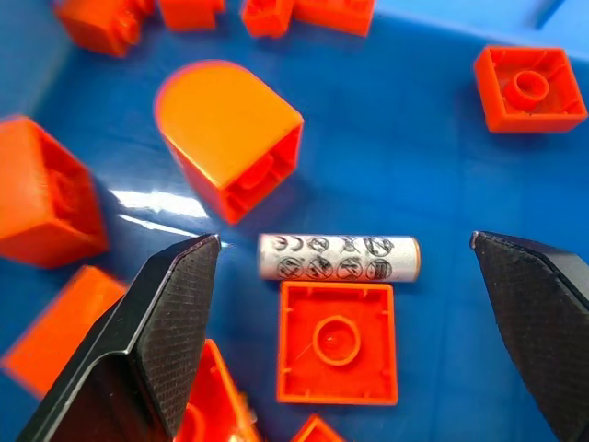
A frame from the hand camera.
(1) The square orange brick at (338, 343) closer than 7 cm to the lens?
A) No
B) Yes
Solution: A)
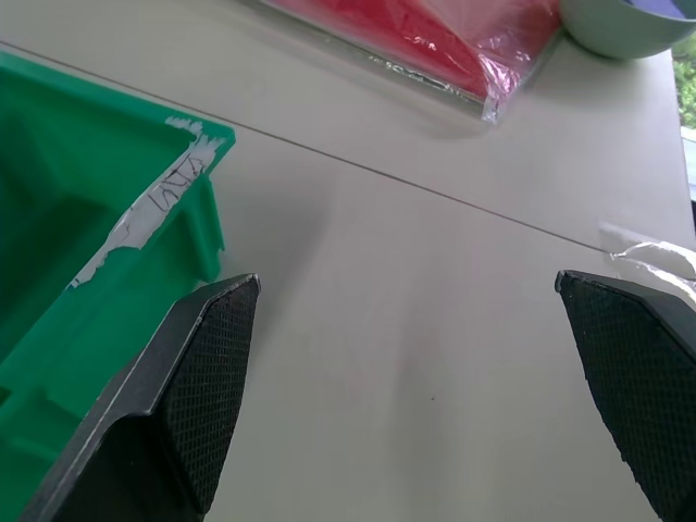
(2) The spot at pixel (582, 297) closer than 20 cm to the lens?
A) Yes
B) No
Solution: A)
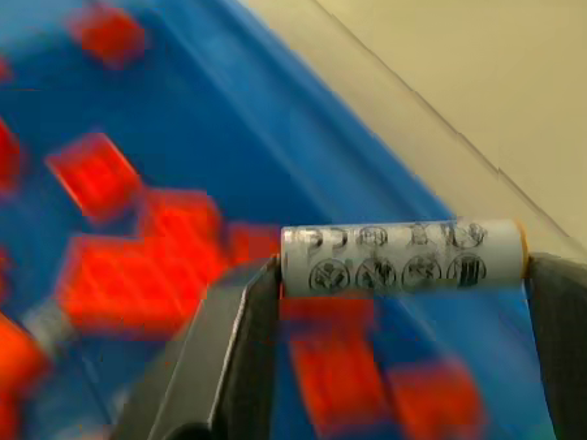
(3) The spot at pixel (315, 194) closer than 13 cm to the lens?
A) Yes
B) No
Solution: B)
